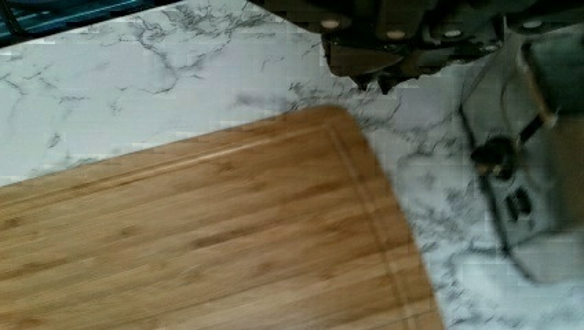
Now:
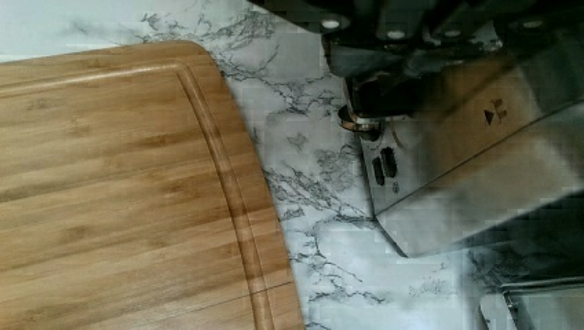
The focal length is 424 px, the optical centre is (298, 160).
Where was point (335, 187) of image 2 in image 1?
[465, 222]
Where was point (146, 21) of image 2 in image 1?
[292, 89]
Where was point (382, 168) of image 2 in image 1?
[515, 206]
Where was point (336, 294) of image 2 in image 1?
[473, 320]
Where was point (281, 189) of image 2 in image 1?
[416, 225]
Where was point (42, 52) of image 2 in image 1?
[217, 122]
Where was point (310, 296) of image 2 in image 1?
[451, 322]
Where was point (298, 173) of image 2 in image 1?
[430, 211]
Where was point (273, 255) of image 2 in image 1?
[418, 285]
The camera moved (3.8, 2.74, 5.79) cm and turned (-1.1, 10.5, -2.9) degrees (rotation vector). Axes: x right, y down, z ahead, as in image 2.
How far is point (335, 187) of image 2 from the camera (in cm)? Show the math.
Match in image 1: (465, 222)
Lens distortion: small
With the camera's turn undone = (465, 222) rotated by (1.1, -10.5, 2.9) degrees = (377, 217)
Disparity in x = 377 - 335 = 42 px
Pixels from centre = 377 - 298 = 79 px
Depth = (focal length * move right - pixels from centre * move ahead) / disparity = (424 * 3.8 - 79 * 5.79) / 42 = (1611.2 - 457.41) / 42 = 1153.79 / 42 = 27.5 cm
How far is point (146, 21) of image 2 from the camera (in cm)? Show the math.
Match in image 1: (292, 89)
Lens distortion: small
With the camera's turn undone = (292, 89) rotated by (1.1, -10.5, 2.9) degrees = (217, 77)
Disparity in x = 217 - 146 = 71 px
Pixels from centre = 217 - 298 = -81 px
Depth = (focal length * move right - pixels from centre * move ahead) / disparity = (424 * 3.8 - (-81) * 5.79) / 71 = (1611.2 - (-468.99)) / 71 = 2080.19 / 71 = 29.3 cm
